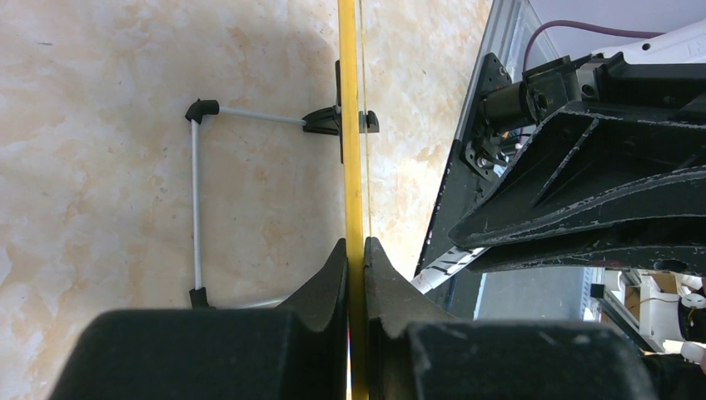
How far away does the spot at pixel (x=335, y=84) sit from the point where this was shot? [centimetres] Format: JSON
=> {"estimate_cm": 35.4}
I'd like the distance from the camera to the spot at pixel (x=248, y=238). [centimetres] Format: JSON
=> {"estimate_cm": 28.2}
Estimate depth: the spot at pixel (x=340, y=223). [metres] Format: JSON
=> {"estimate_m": 0.343}
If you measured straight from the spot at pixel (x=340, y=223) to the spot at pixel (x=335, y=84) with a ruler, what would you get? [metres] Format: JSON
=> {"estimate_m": 0.137}
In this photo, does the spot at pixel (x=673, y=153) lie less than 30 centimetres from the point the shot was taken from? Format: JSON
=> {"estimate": true}
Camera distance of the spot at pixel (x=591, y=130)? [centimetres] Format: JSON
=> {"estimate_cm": 15.0}
